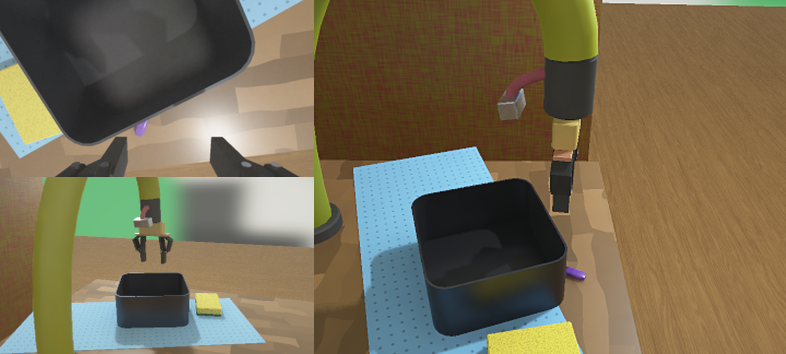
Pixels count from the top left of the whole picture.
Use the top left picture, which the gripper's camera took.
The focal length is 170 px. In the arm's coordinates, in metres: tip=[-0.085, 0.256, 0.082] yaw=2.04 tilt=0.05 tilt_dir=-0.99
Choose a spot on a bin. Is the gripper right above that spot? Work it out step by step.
Bin: at (117, 36)
Going straight down, the gripper lands at: (166, 107)
Gap right in the picture ≈ -0.066 m
Gap up in the picture ≈ 0.100 m
Picture right, in the arm's axes = (cos(yaw), sin(yaw)) = (cos(2.04), sin(2.04)) = (-0.452, 0.892)
Picture up, in the arm's axes = (-sin(yaw), cos(yaw)) = (-0.892, -0.452)
Move = gap right × picture right + gap up × picture up = -0.066 × (-0.452, 0.892) + 0.100 × (-0.892, -0.452) = (-0.059, -0.104) m
Goal = tip + move = (-0.085, 0.256) + (-0.059, -0.104) = (-0.144, 0.152) m
Distance to move = √((-0.059)² + (-0.104)²) = 0.120 m
Lined up (within 0.02 m)? 0.120 ≥ 0.02, so no
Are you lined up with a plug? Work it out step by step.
Plug: at (141, 128)
Going straight down, the gripper lands at: (166, 107)
Gap right in the picture ≈ -0.037 m
Gap up in the picture ≈ -0.029 m
Picture right, in the arm's axes = (cos(yaw), sin(yaw)) = (cos(2.04), sin(2.04)) = (-0.452, 0.892)
Picture up, in the arm's axes = (-sin(yaw), cos(yaw)) = (-0.892, -0.452)
Move = gap right × picture right + gap up × picture up = -0.037 × (-0.452, 0.892) + (-0.029) × (-0.892, -0.452) = (0.043, -0.020) m
Goal = tip + move = (-0.085, 0.256) + (0.043, -0.020) = (-0.042, 0.236) m
Distance to move = √(0.043² + (-0.020)²) = 0.047 m
Lined up (within 0.02 m)? 0.047 ≥ 0.02, so no
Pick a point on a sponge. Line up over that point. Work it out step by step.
Sponge: at (24, 105)
Going straight down, the gripper lands at: (166, 107)
Gap right in the picture ≈ -0.193 m
Gap up in the picture ≈ 0.009 m
Picture right, in the arm's axes = (cos(yaw), sin(yaw)) = (cos(2.04), sin(2.04)) = (-0.452, 0.892)
Picture up, in the arm's axes = (-sin(yaw), cos(yaw)) = (-0.892, -0.452)
Move = gap right × picture right + gap up × picture up = -0.193 × (-0.452, 0.892) + 0.009 × (-0.892, -0.452) = (0.079, -0.176) m
Goal = tip + move = (-0.085, 0.256) + (0.079, -0.176) = (-0.006, 0.080) m
Distance to move = √(0.079² + (-0.176)²) = 0.193 m
Lined up before the move (within 0.02 m)? 0.193 ≥ 0.02, so no
